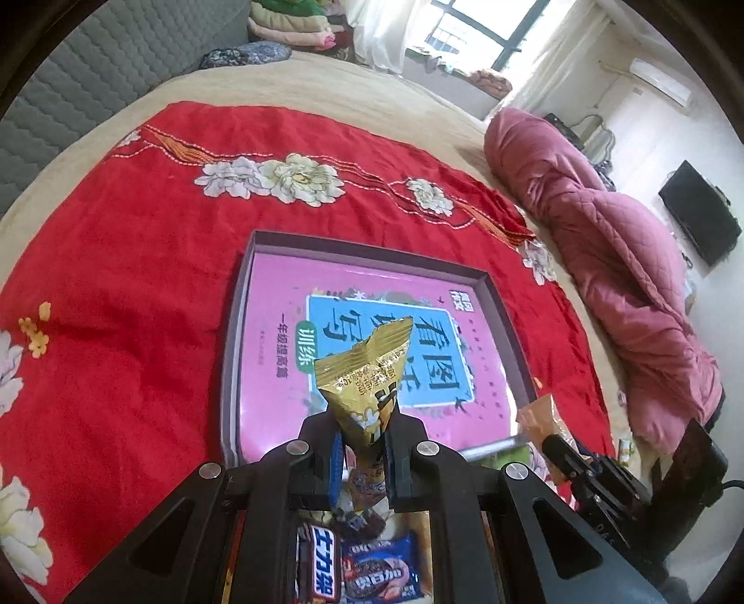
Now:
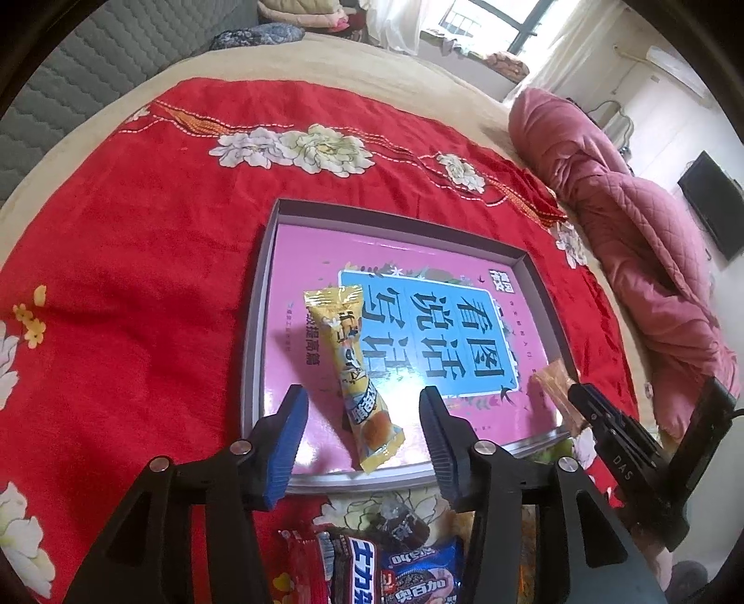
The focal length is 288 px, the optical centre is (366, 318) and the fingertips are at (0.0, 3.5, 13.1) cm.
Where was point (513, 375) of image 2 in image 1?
[469, 388]
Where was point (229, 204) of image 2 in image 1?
[211, 233]
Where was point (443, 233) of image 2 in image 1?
[406, 258]
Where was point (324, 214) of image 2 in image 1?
[295, 244]
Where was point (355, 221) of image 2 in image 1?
[323, 250]
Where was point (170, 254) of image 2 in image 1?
[160, 279]
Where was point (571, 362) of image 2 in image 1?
[528, 376]
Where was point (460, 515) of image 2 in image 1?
[413, 514]
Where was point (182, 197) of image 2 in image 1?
[169, 225]
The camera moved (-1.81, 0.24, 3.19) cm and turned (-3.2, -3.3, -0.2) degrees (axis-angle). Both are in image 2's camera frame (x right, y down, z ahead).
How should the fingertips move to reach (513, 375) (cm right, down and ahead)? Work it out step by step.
Same point in image 1: (469, 388)
Lens distortion: too large to triangulate
Depth by eye ≈ 24.5 cm
Right of the camera ≈ 14.1 cm
Down from the camera ≈ 5.5 cm
From the fingertips = (right, down, depth) - fingertips = (14.1, 5.5, 24.5) - (0.0, 3.5, 13.1) = (14.1, 2.0, 11.4) cm
If I closed now, would that point be between the fingertips? no
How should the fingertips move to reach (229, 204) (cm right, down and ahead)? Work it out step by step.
Same point in image 1: (211, 233)
Lens distortion: too large to triangulate
Depth by eye ≈ 23.1 cm
Right of the camera ≈ -12.8 cm
Down from the camera ≈ -10.6 cm
From the fingertips = (right, down, depth) - fingertips = (-12.8, -10.6, 23.1) - (0.0, 3.5, 13.1) = (-12.8, -14.1, 10.0) cm
If I closed now, would that point be between the fingertips? no
